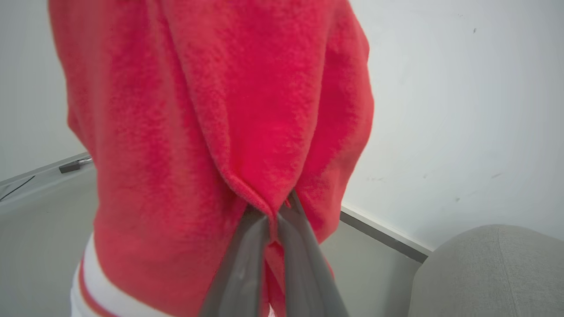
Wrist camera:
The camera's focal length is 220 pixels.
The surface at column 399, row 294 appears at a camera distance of 0.57 metres.
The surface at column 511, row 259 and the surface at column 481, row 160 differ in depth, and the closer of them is the surface at column 511, row 259.
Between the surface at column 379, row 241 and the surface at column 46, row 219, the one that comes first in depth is the surface at column 46, row 219.
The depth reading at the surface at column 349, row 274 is 0.61 metres.
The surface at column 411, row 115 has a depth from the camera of 0.49 metres.
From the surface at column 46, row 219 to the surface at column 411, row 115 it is 0.90 metres.
